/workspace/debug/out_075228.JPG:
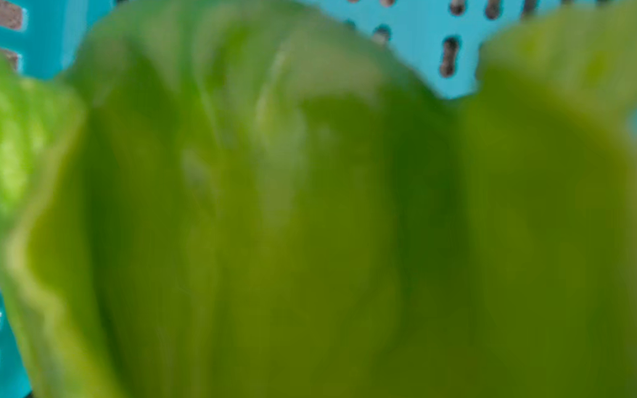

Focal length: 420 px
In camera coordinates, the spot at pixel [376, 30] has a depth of 11 cm.
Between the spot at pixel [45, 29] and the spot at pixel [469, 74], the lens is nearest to the spot at pixel [45, 29].
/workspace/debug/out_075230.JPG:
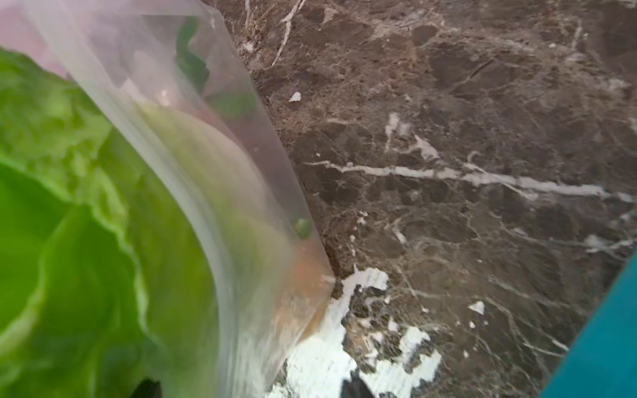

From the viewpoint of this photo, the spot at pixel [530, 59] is 27 cm away.
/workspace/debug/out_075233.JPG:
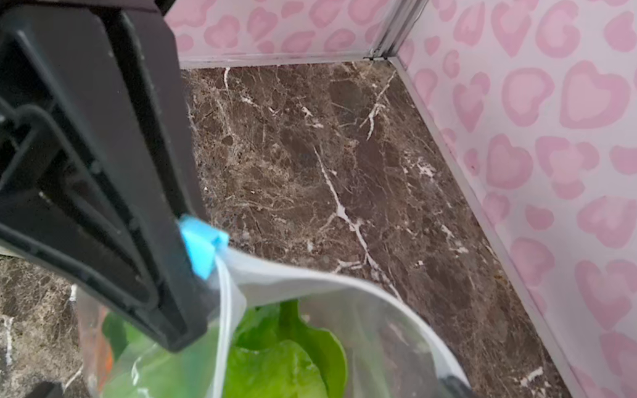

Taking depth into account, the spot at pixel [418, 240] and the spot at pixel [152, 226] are 52 cm apart.
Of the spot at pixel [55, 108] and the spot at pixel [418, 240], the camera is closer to the spot at pixel [55, 108].
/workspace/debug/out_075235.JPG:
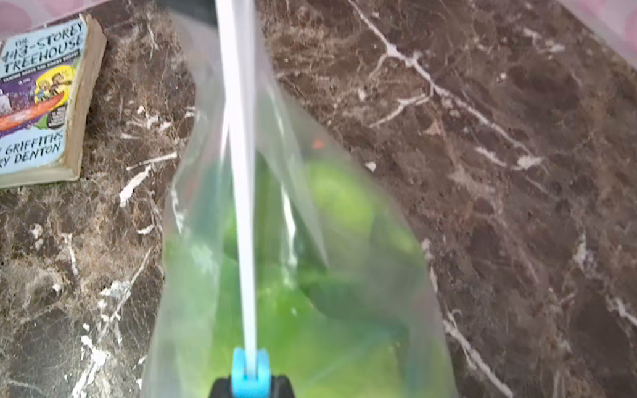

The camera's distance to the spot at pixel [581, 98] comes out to 46 cm.
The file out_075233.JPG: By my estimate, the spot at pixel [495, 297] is 58 cm from the camera.
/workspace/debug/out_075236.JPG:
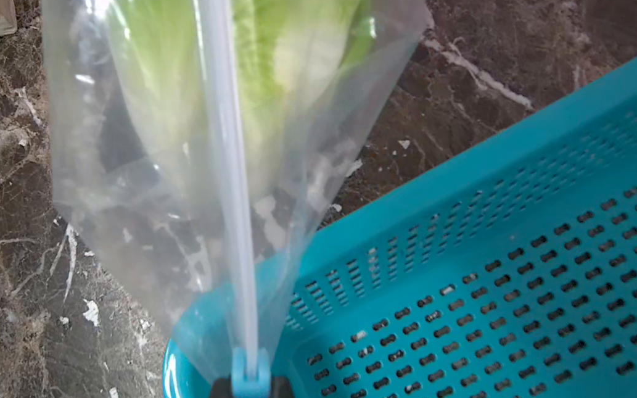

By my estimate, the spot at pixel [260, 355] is 8 cm from the camera.
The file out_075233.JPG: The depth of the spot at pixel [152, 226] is 9 cm.
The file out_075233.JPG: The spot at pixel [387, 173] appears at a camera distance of 62 cm.
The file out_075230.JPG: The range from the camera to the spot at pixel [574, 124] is 26 cm.
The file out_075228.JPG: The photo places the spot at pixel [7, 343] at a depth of 10 cm.
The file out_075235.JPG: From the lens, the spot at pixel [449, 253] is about 39 cm away.
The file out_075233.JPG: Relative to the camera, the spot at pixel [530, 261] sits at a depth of 62 cm.
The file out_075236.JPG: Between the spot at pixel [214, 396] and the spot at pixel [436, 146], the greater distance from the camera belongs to the spot at pixel [436, 146].
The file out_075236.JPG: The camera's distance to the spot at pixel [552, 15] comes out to 31 cm.
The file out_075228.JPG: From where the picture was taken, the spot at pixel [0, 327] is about 10 cm away.
